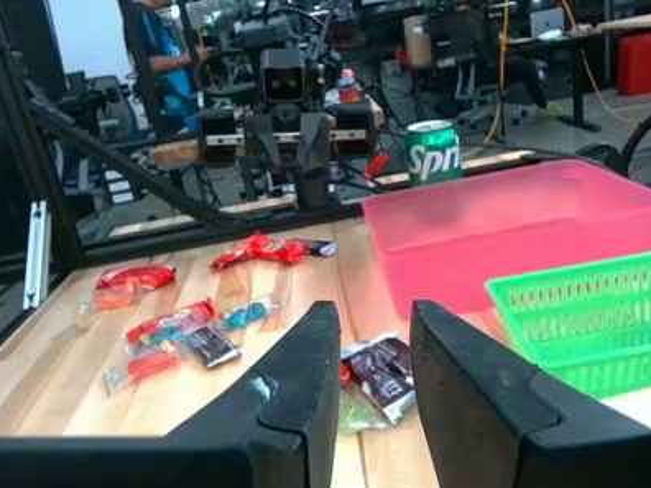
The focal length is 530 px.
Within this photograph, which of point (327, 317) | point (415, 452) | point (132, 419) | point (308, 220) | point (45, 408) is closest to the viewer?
point (327, 317)

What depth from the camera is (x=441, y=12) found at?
11.476 ft

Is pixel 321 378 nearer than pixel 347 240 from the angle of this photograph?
Yes

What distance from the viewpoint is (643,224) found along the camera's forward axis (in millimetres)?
437

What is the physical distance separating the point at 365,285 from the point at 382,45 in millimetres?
3859

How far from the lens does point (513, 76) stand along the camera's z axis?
384.5 cm

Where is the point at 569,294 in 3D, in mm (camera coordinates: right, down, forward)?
(178, 37, 387)

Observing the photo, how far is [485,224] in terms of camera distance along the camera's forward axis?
2.036 ft

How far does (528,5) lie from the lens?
3.828m

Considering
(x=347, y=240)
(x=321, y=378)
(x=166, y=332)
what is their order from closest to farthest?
(x=321, y=378) → (x=166, y=332) → (x=347, y=240)

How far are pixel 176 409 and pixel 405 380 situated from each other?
17.6 cm

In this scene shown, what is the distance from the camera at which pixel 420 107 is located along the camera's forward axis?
3766 millimetres

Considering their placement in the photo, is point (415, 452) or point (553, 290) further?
point (553, 290)

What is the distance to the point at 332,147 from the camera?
23.15 inches

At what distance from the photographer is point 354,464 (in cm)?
32.6

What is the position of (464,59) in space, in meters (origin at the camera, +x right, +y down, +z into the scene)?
(0.938, -1.244, 3.577)

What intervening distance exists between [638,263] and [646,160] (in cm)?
331.3

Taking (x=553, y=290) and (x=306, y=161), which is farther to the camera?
(x=306, y=161)

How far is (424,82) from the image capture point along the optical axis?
378.1 cm

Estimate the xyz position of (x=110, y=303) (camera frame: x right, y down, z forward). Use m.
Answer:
(-0.245, 0.067, 0.616)

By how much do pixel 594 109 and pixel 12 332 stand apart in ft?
14.994

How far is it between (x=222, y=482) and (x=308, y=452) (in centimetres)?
2.7

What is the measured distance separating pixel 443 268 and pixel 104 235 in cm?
60.4
